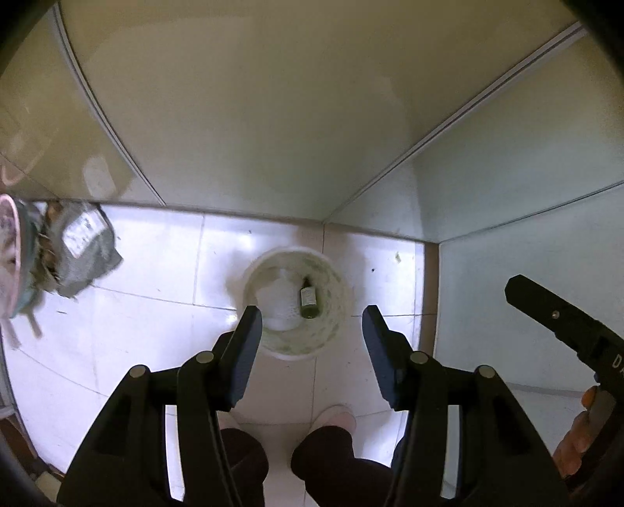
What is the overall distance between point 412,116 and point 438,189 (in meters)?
0.169

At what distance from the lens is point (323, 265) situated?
0.428 m

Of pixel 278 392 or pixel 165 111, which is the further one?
pixel 278 392

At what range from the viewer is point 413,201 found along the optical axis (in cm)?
39.9

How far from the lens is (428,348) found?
0.592 meters

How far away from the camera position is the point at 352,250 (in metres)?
0.575

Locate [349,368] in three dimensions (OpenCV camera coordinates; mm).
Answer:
(89, 280, 520)

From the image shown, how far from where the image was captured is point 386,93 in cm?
18.8

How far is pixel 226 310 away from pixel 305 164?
1.087 feet

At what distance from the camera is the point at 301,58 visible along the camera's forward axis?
155mm

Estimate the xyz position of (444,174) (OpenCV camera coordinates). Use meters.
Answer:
(0.194, -0.112, 0.303)

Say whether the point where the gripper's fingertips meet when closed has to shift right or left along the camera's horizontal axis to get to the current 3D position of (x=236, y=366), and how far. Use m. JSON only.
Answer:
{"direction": "left", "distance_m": 0.026}

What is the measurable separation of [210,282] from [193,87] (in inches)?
15.16

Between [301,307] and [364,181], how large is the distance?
265mm

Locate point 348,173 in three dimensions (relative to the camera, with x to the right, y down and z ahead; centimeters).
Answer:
(5.5, -11.8, 34.8)

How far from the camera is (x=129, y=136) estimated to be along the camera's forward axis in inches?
9.37

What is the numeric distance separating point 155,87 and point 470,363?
0.719 metres

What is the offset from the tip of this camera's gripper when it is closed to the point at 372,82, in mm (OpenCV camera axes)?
(56, -190, 46)

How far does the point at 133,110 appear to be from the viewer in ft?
0.623

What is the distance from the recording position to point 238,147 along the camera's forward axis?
0.297 m

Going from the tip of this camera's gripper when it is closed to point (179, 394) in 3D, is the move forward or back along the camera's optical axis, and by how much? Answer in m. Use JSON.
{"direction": "back", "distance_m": 0.078}

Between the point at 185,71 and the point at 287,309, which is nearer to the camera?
the point at 185,71

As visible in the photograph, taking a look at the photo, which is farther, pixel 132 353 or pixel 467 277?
pixel 467 277

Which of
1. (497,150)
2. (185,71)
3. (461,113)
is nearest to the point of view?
(185,71)

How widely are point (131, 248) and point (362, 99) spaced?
1.741ft

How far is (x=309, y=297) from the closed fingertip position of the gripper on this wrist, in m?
0.338

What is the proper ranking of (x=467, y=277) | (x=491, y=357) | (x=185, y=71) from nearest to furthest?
(x=185, y=71), (x=491, y=357), (x=467, y=277)
